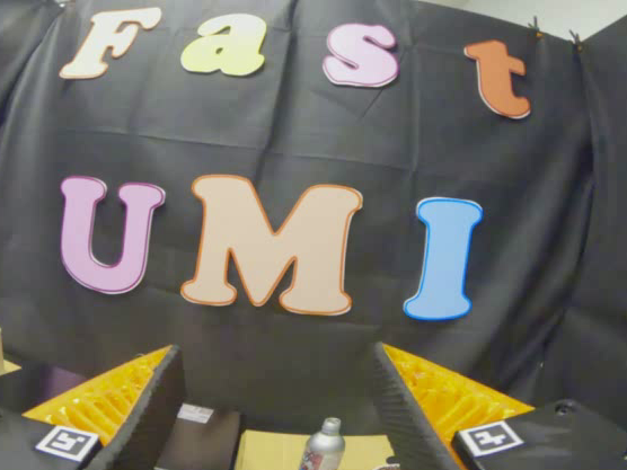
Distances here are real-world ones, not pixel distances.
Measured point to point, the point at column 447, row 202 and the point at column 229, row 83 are 60 cm apart.
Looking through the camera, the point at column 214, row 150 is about 78 cm away.
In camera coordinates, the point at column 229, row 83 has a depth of 81 cm.
